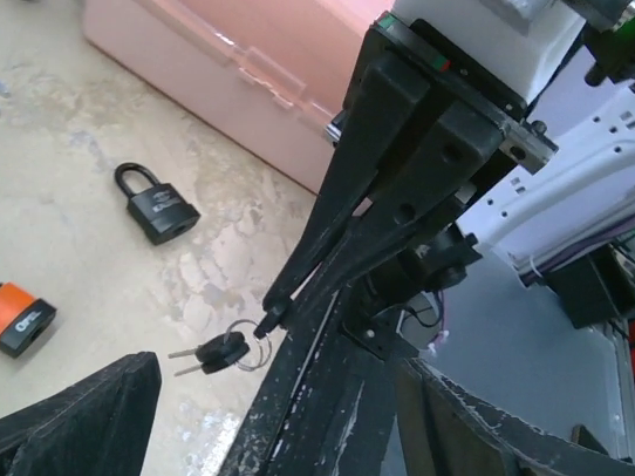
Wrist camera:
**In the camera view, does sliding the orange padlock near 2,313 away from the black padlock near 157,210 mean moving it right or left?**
left

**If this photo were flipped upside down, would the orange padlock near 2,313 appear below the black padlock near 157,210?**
no

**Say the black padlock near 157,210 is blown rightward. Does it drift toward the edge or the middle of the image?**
the middle

